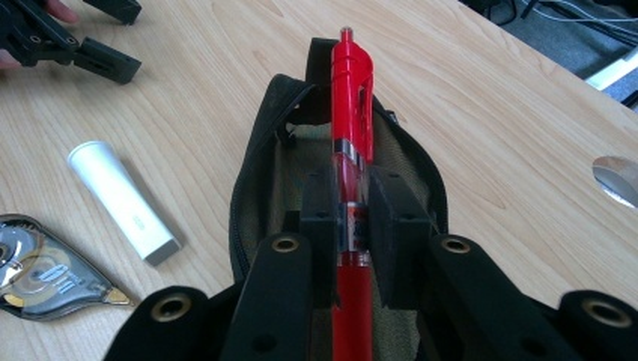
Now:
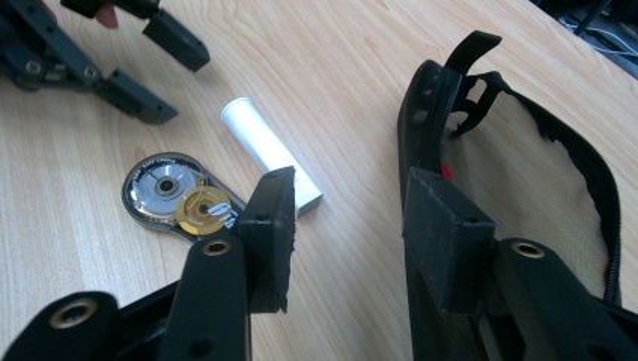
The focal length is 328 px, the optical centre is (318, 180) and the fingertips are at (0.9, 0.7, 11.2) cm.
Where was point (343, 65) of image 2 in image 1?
[226, 84]
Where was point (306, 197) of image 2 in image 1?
[153, 245]
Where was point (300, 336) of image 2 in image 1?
out of view
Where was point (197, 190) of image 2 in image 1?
[33, 253]
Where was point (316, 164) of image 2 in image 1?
[185, 200]
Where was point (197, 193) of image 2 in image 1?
[32, 257]
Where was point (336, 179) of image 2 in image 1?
[204, 215]
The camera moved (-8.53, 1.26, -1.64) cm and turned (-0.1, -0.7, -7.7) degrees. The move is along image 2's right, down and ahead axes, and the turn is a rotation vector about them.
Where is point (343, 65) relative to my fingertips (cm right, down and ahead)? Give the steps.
Same point in image 1: (226, 84)
Lens distortion: small
Corrected for the turn = (226, 84) rotated by (0.1, 0.7, 7.7) degrees = (244, 73)
Parallax in x = 244 - 343 = -99 px
Pixels from centre = 244 - 318 = -74 px
Depth = (focal length × move right - pixels from centre × move ahead) / parallax = (328 × (-8.53) - (-74) × (-1.64)) / (-99) = (-2797.84 - 121.36) / (-99) = -2919.2 / (-99) = 29.5 cm
Right of the camera = (x - centre x) × depth / focal length = (343 - 318) × 29.5 / 328 = 2.2 cm
Down from the camera = (y - centre y) × depth / focal length = (65 - 180) × 29.5 / 328 = -10.3 cm
Offset = (right, down, depth) - fingertips = (2.2, -10.3, 29.5) - (0.9, 0.7, 11.2) = (1.3, -11.0, 18.3) cm
Is that point where the fingertips would close? no
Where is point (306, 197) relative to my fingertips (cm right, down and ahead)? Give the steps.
Same point in image 1: (153, 245)
Lens distortion: small
Corrected for the turn = (153, 245) rotated by (0.1, 0.7, 7.7) degrees = (151, 222)
Parallax in x = 151 - 306 = -155 px
Pixels from centre = 151 - 318 = -167 px
Depth = (focal length × move right - pixels from centre × move ahead) / parallax = (328 × (-8.53) - (-167) × (-1.64)) / (-155) = (-2797.84 - 273.88) / (-155) = -3071.72 / (-155) = 19.8 cm
Right of the camera = (x - centre x) × depth / focal length = (306 - 318) × 19.8 / 328 = -0.7 cm
Down from the camera = (y - centre y) × depth / focal length = (197 - 180) × 19.8 / 328 = 1.0 cm
Offset = (right, down, depth) - fingertips = (-0.7, 1.0, 19.8) - (0.9, 0.7, 11.2) = (-1.6, 0.3, 8.6) cm
Is that point where the fingertips would close? no
